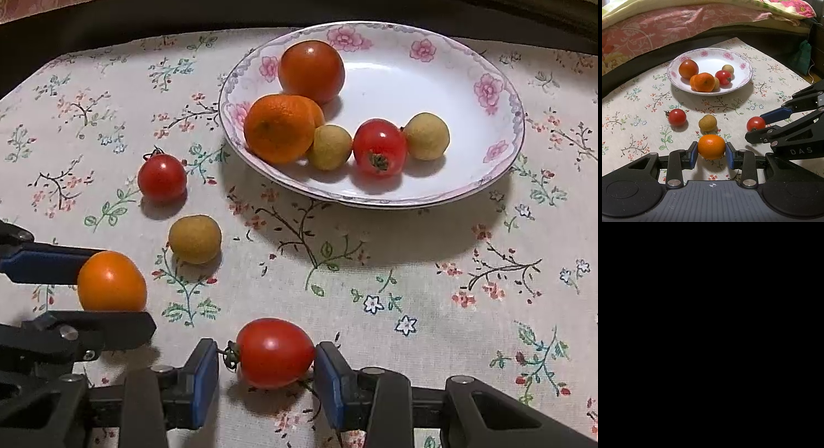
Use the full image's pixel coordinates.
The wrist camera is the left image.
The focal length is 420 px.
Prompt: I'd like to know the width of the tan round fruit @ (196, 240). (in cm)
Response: 2.6cm

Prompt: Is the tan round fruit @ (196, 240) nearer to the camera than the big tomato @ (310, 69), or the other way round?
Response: the tan round fruit

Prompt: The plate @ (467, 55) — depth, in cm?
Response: 22.8cm

